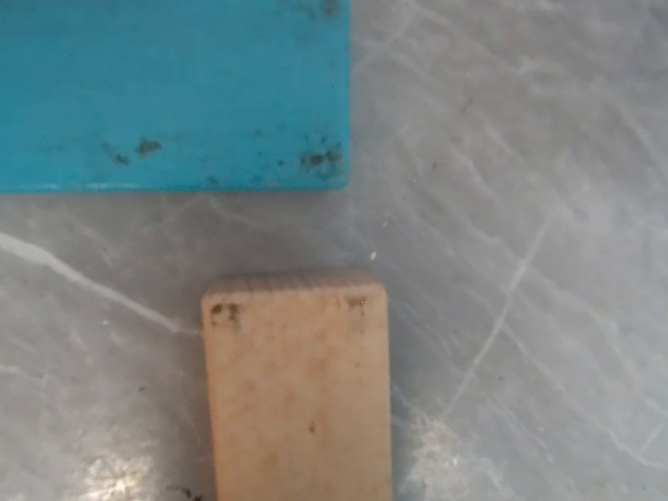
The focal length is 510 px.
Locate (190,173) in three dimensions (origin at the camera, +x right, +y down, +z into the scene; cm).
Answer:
(-2.2, -1.1, 7.4)

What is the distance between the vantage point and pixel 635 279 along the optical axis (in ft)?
0.33

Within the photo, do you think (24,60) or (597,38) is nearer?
(24,60)

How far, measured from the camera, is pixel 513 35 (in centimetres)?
9.2

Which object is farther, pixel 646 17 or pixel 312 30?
pixel 646 17

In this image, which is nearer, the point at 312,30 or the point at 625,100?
the point at 312,30

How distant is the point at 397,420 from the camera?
0.326ft

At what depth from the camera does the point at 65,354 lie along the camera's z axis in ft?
0.30

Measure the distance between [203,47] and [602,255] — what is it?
0.08 meters

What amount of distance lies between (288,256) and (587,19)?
0.07m

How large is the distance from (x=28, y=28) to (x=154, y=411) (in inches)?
2.48

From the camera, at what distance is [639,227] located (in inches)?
3.91

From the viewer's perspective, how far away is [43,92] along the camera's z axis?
71 millimetres

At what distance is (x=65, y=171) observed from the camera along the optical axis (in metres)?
0.07

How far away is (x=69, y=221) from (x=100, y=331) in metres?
0.02

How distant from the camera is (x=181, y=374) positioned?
9.3cm

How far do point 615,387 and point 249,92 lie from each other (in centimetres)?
8.8

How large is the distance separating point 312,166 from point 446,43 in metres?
0.04

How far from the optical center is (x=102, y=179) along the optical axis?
0.07m

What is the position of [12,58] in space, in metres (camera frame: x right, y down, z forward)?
(-0.046, -0.025, 0.070)

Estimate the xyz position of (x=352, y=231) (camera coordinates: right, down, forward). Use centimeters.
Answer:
(0.3, -0.3, 9.3)
